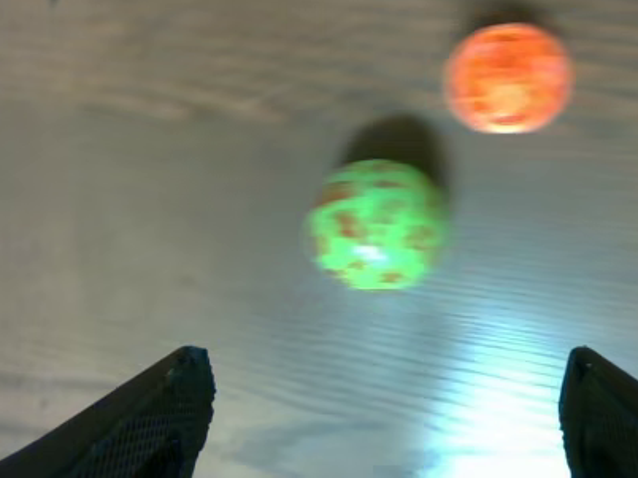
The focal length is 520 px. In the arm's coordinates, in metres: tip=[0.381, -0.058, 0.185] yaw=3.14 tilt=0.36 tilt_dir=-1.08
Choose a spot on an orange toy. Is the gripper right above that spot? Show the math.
Orange toy: at (508, 67)
Where the gripper would land: (430, 221)
Offset right in the picture ≈ 0.034 m
Offset up in the picture ≈ 0.072 m
Picture right, in the arm's axes = (cos(yaw), sin(yaw)) = (cos(3.14), sin(3.14)) = (-1.000, 0.002)
Picture up, in the arm's axes = (-sin(yaw), cos(yaw)) = (-0.002, -1.000)
Move = offset right × picture right + offset up × picture up = 0.034 × (-1.000, 0.002) + 0.072 × (-0.002, -1.000) = (-0.034, -0.072) m
New position = tip + move = (0.381, -0.058) + (-0.034, -0.072) = (0.347, -0.130) m
Length of the move = √((-0.034)² + (-0.072)²) = 0.080 m
Lined up (within 0.02 m)? 0.080 ≥ 0.02, so no
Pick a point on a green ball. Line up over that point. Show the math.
Green ball: at (378, 221)
Where the gripper would land: (430, 221)
Offset right in the picture ≈ -0.022 m
Offset up in the picture ≈ 0.002 m
Picture right, in the arm's axes = (cos(yaw), sin(yaw)) = (cos(3.14), sin(3.14)) = (-1.000, 0.002)
Picture up, in the arm's axes = (-sin(yaw), cos(yaw)) = (-0.002, -1.000)
Move = offset right × picture right + offset up × picture up = -0.022 × (-1.000, 0.002) + 0.002 × (-0.002, -1.000) = (0.022, -0.002) m
New position = tip + move = (0.381, -0.058) + (0.022, -0.002) = (0.403, -0.060) m
Length of the move = √(0.022² + (-0.002)²) = 0.022 m
Lined up to begin with (within 0.02 m)? 0.022 ≥ 0.02, so no
